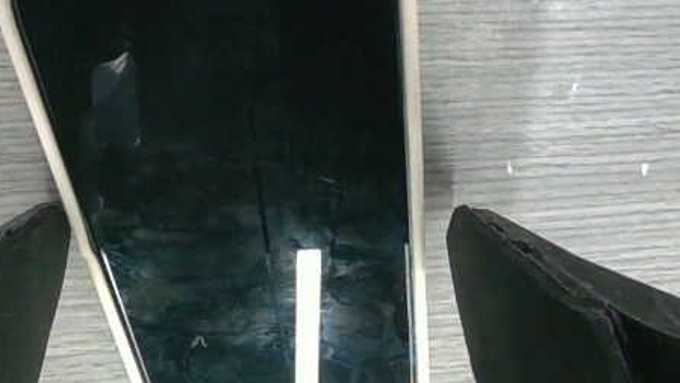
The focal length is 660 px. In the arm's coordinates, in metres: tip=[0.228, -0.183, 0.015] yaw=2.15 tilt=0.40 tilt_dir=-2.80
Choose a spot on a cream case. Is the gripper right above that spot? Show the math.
Cream case: pixel (223, 158)
Spot straight below the gripper: (266, 224)
Error right in the picture ~ -0.009 m
Error up in the picture ~ 0.019 m
Picture right, in the arm's axes = (cos(yaw), sin(yaw)) = (cos(2.15), sin(2.15)) = (-0.547, 0.837)
Picture up, in the arm's axes = (-sin(yaw), cos(yaw)) = (-0.837, -0.547)
Move = error right * picture right + error up * picture up = -0.009 * (-0.547, 0.837) + 0.019 * (-0.837, -0.547) = (-0.011, -0.018) m
Target = tip + move = (0.228, -0.183) + (-0.011, -0.018) = (0.217, -0.201) m
Distance to move = sqrt((-0.011)**2 + (-0.018)**2) = 0.021 m
Lined up (within 0.02 m)? 0.021 >= 0.02, so no
